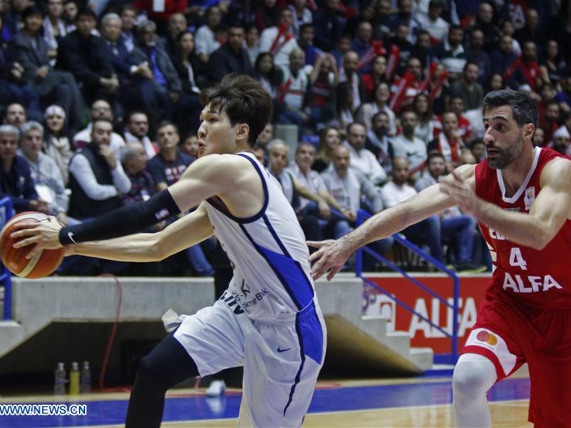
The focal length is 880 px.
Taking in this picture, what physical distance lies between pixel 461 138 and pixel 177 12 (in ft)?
15.8

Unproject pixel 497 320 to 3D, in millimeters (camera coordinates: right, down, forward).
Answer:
(1079, 544, 4458)

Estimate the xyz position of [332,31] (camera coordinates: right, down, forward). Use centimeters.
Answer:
(78, -304, 1454)

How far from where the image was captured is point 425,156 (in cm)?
1264

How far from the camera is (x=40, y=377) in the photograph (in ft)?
31.0

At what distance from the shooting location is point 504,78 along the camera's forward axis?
16.0 meters

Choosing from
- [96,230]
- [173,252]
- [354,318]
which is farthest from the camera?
[354,318]

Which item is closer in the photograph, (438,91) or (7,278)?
(7,278)

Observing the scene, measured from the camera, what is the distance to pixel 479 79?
1577cm

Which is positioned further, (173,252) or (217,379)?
(217,379)

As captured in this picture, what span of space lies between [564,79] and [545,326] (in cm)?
1402

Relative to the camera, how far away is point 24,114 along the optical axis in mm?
9234

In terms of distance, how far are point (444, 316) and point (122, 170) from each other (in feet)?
14.9

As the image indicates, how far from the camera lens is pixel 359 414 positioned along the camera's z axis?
757cm

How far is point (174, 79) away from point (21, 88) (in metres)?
2.22

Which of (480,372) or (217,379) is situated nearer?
(480,372)

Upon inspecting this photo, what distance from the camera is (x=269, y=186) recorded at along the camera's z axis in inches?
155

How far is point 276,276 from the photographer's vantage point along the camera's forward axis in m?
3.91

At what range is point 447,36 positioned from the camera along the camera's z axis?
15.9 meters

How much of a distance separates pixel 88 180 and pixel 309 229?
2.36 metres

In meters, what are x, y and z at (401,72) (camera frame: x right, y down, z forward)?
(1.94, -2.38, 14.67)

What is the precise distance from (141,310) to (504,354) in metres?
4.86

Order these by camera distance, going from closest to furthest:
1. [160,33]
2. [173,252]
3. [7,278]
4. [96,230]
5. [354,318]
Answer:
1. [96,230]
2. [173,252]
3. [7,278]
4. [354,318]
5. [160,33]
